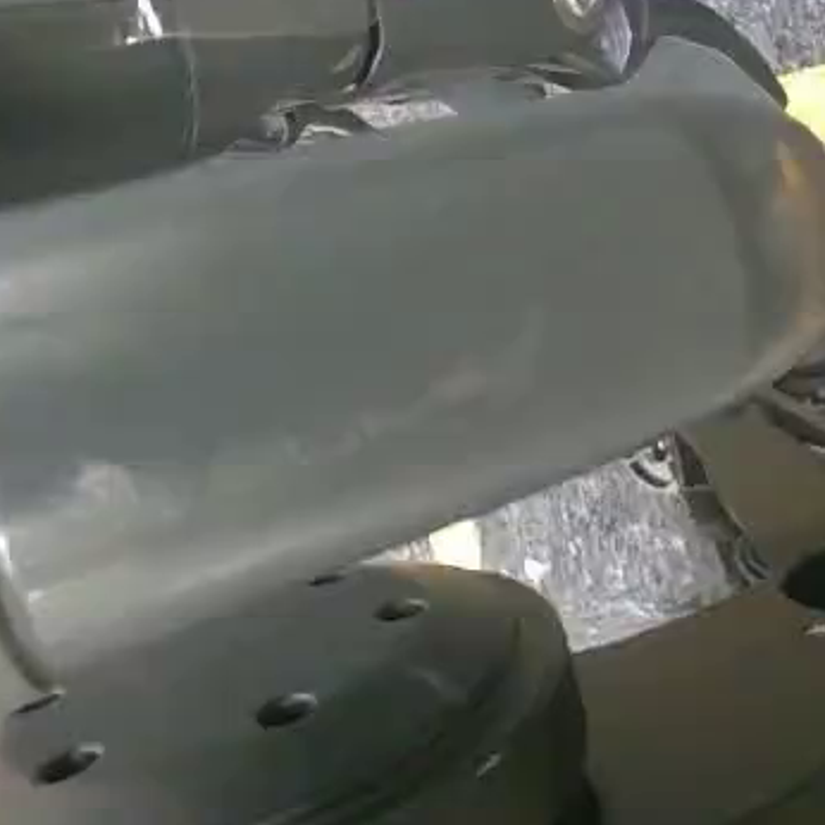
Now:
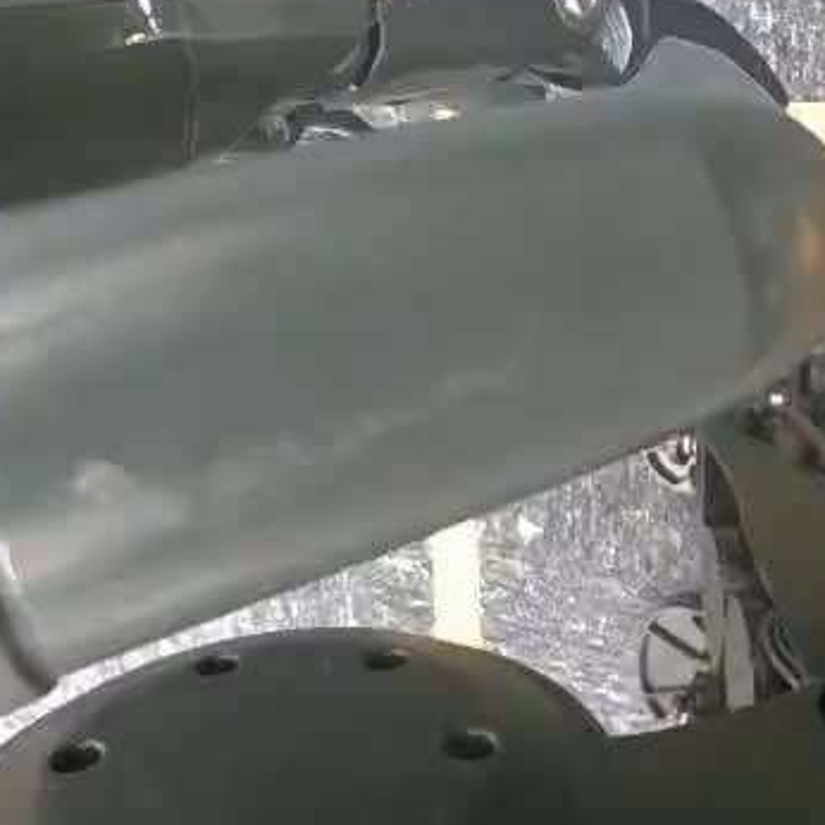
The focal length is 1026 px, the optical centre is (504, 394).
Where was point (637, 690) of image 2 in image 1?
hidden
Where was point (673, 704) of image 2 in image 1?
hidden
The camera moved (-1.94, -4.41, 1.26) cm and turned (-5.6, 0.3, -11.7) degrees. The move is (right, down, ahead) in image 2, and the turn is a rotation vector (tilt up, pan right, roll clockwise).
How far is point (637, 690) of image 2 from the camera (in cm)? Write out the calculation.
In image 1: hidden, so can't triangulate
Estimated depth ≈ 77.2 cm
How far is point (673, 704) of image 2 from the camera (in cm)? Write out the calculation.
In image 1: hidden, so can't triangulate
Estimated depth ≈ 73.6 cm
